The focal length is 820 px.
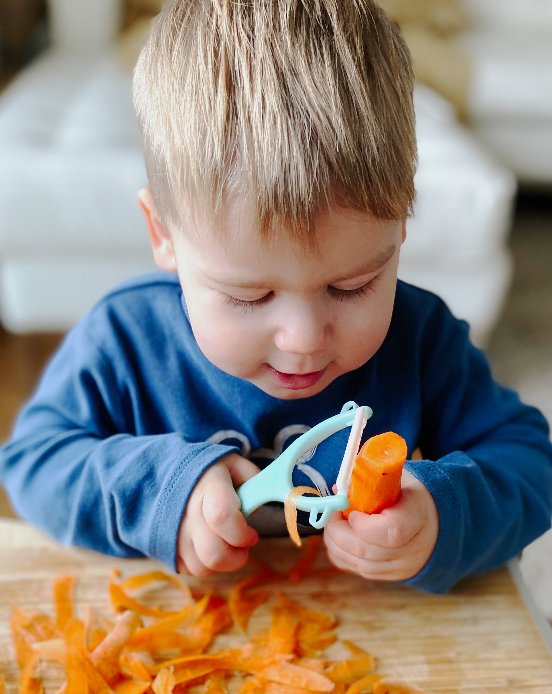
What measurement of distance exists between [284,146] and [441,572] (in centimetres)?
32

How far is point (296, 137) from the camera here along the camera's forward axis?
0.47m

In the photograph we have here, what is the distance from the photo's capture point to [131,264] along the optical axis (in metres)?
1.64

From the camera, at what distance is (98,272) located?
1633 millimetres

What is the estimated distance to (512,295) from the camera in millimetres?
2180

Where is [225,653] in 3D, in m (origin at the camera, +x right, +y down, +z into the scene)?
(-0.03, 0.21, 0.55)

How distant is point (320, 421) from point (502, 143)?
1.88m

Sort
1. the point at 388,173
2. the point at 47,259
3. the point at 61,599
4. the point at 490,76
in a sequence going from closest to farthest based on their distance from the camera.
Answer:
the point at 388,173 < the point at 61,599 < the point at 47,259 < the point at 490,76

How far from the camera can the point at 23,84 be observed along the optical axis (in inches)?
74.2

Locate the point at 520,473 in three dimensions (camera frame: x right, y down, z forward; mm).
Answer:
(193, 100, 646)

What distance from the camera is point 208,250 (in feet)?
1.65

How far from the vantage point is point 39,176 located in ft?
4.87

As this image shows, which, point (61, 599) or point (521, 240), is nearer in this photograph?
point (61, 599)

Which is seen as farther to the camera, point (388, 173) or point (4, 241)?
point (4, 241)

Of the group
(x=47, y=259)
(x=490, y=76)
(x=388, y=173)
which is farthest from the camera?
(x=490, y=76)

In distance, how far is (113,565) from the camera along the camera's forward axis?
0.63 meters

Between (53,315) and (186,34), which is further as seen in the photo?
(53,315)

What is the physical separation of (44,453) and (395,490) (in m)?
0.30

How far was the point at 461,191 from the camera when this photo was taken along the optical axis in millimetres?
1475

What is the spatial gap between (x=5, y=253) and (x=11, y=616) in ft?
3.65

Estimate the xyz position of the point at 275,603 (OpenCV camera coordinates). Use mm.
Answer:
(0, 188, 602)

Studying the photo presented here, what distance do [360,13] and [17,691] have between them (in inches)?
19.0

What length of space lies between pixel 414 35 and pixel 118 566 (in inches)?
78.1
